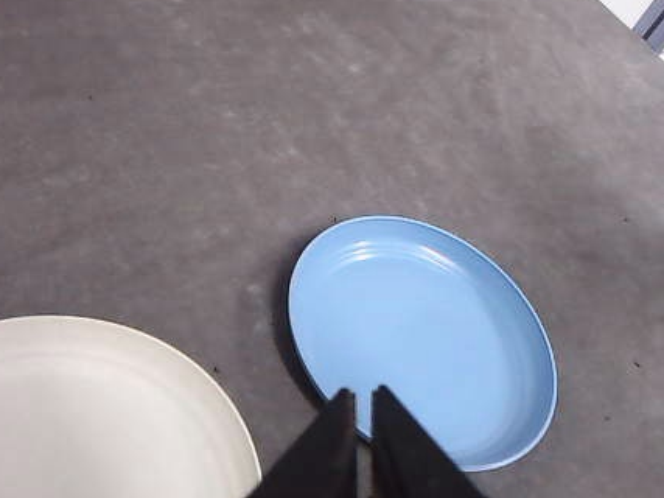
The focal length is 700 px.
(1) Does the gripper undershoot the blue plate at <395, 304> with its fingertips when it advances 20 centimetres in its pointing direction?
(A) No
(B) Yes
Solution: B
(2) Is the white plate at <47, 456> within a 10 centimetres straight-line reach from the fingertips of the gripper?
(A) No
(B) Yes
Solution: A
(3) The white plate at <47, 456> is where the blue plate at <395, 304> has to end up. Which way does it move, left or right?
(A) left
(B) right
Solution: A
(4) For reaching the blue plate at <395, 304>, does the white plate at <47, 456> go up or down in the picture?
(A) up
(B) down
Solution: A
